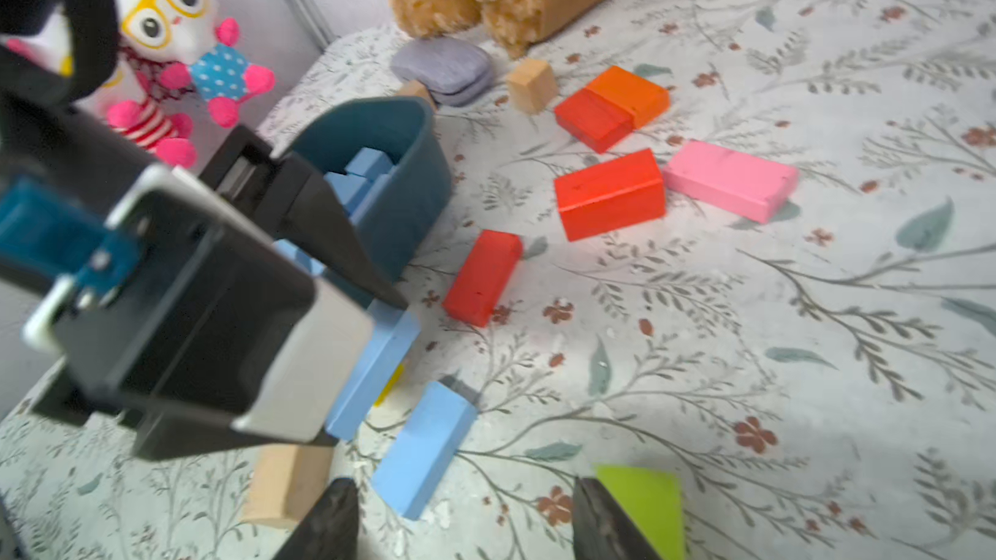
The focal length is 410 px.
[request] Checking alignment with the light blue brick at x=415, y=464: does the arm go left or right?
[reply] Left.
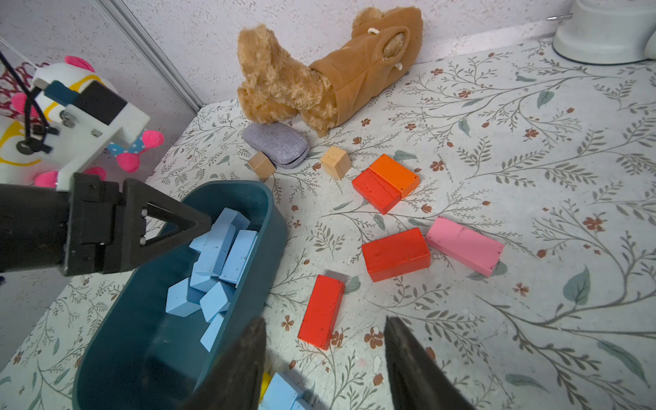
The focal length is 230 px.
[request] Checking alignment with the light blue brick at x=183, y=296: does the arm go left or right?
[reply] Left.
